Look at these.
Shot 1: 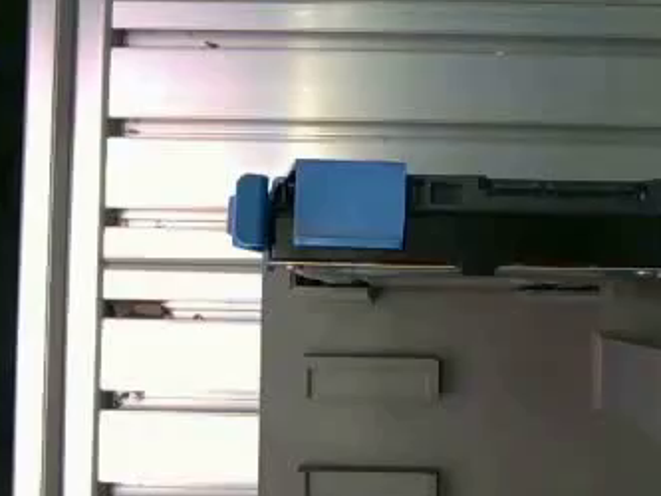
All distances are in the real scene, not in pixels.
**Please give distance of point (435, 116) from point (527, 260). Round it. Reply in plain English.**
Straight-line distance, point (435, 116) to point (527, 260): 17 centimetres.

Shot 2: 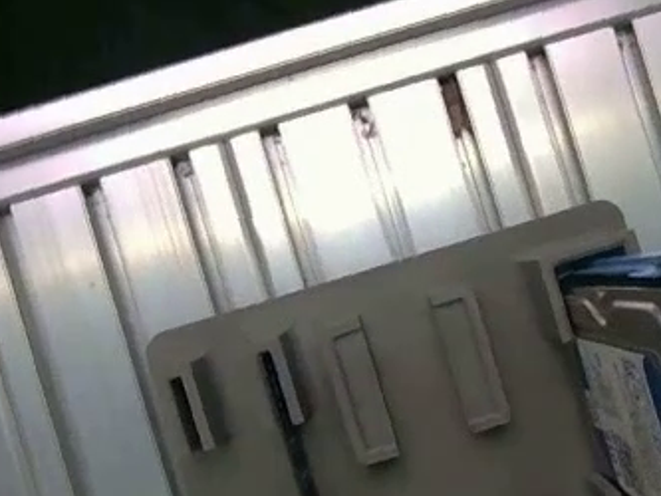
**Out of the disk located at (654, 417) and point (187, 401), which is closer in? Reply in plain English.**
In the comparison between the disk located at (654, 417) and point (187, 401), the closer to the camera is the disk located at (654, 417).

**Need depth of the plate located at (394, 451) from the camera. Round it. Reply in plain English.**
The photo places the plate located at (394, 451) at a depth of 32 centimetres.

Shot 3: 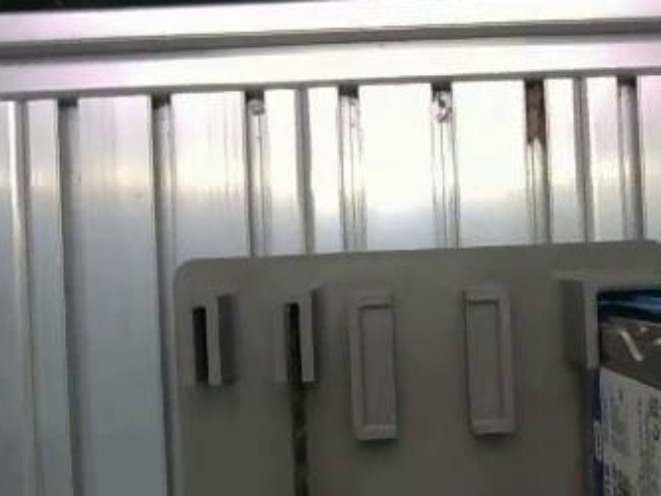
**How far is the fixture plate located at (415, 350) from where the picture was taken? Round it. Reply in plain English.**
The fixture plate located at (415, 350) appears at a camera distance of 32 centimetres.

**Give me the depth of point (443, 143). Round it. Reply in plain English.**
From the viewpoint of this photo, point (443, 143) is 34 centimetres away.

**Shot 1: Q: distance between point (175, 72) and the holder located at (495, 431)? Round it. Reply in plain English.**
The vector from point (175, 72) to the holder located at (495, 431) has a length of 21 centimetres.

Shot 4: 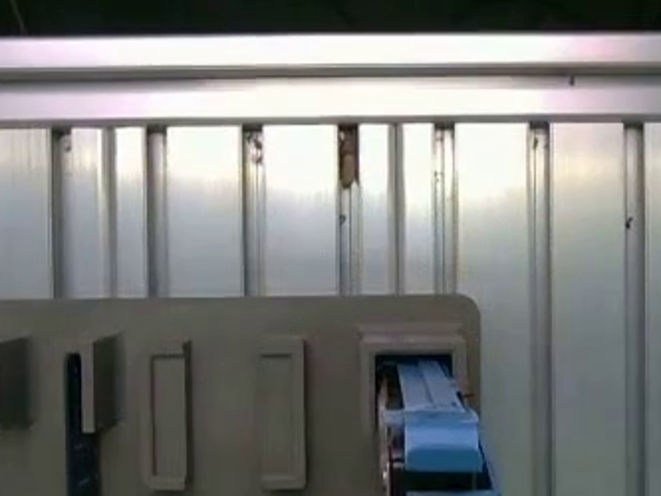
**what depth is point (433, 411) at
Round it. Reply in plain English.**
From the lens, point (433, 411) is about 18 centimetres away.

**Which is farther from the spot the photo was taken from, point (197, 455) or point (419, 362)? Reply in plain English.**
Ranking point (197, 455) and point (419, 362) by depth, the farther comes out as point (197, 455).

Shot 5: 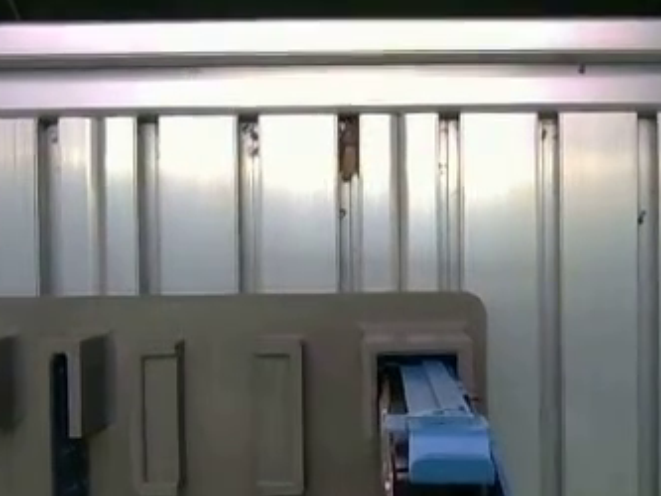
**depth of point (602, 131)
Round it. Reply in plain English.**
From where the picture was taken, point (602, 131) is about 31 centimetres away.

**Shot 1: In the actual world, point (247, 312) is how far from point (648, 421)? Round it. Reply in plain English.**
The segment joining point (247, 312) and point (648, 421) has a length of 18 centimetres.

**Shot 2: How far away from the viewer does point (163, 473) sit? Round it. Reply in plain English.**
The z-distance from the camera to point (163, 473) is 34 centimetres.

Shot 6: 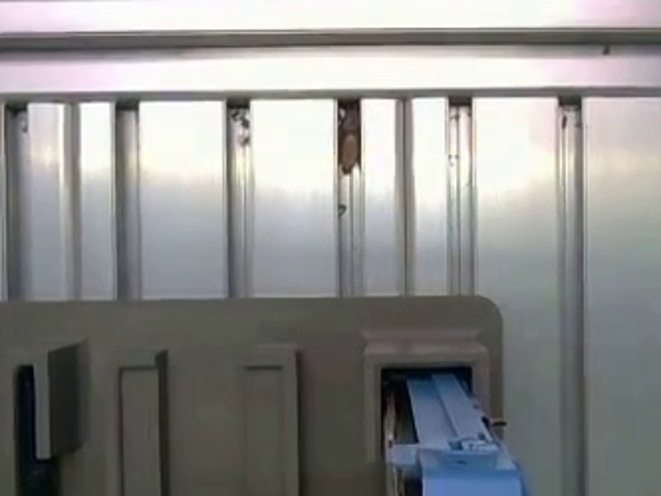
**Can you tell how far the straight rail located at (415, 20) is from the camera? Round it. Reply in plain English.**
The range from the camera to the straight rail located at (415, 20) is 28 centimetres.

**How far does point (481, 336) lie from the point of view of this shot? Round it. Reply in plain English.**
The z-distance from the camera to point (481, 336) is 27 centimetres.

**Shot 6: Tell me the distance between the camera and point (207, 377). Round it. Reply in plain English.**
Point (207, 377) has a depth from the camera of 28 centimetres.

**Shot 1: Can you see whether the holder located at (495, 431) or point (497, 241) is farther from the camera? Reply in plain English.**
Of the holder located at (495, 431) and point (497, 241), the more distant from the viewpoint is the holder located at (495, 431).

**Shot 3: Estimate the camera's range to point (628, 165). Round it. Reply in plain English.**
Point (628, 165) appears at a camera distance of 33 centimetres.

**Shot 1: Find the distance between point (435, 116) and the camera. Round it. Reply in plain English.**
The camera is separated from point (435, 116) by 35 centimetres.

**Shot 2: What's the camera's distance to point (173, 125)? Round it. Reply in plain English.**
In camera coordinates, point (173, 125) has a depth of 35 centimetres.

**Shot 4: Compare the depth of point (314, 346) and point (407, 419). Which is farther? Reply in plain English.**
When point (314, 346) and point (407, 419) are compared by camera distance, the farther is point (314, 346).

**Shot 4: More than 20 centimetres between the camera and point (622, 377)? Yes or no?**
yes

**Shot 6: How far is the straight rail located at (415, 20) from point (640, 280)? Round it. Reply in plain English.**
A straight line from the straight rail located at (415, 20) to point (640, 280) would be 12 centimetres long.

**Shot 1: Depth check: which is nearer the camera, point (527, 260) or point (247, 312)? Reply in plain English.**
Of the two, point (527, 260) and point (247, 312), the one nearest the camera is point (527, 260).

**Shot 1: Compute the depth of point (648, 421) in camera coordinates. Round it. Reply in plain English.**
The camera is separated from point (648, 421) by 25 centimetres.

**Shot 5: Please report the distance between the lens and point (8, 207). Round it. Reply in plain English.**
The camera sees point (8, 207) at a depth of 33 centimetres.

